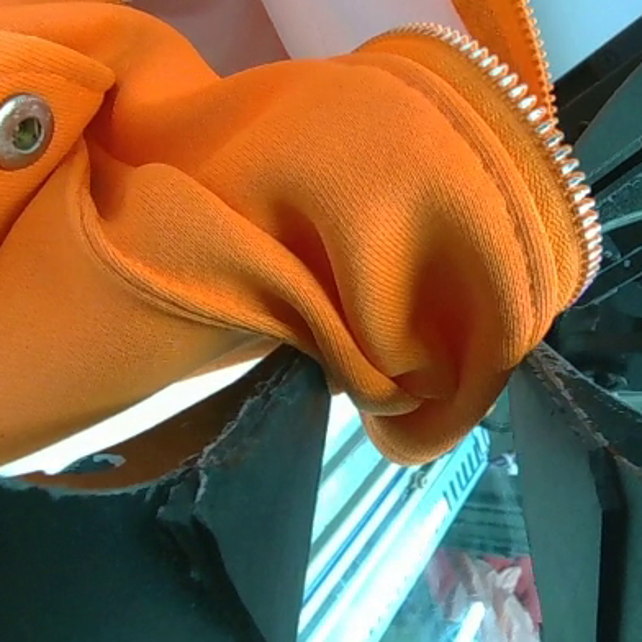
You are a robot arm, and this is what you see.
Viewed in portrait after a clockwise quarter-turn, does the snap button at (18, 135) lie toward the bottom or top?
top
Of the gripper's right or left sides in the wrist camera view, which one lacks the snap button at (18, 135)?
right
